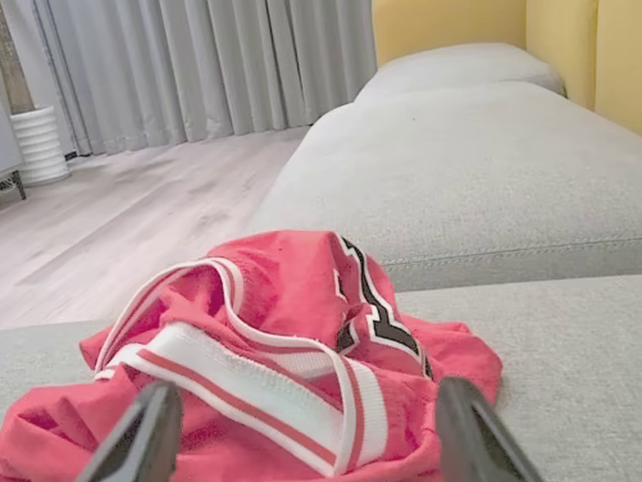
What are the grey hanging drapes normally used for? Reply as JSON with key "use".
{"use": "covering a window to block light and give privacy"}
Find which of the spot at [18, 151] and the garment at [273, 400] lies farther from the camera. Answer in a sentence.
That would be the spot at [18, 151].
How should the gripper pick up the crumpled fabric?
Pinch a raised fold and lift gently.
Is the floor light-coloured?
Yes, it's pale.
Find the distance between the spot at [560, 32] and the camera. Measure in cm. Tell me briefly.
Roughly 179 centimetres.
Guess how far the spot at [250, 463] is from the lens. Measure in cm. Tell me briefly.
Roughly 21 centimetres.
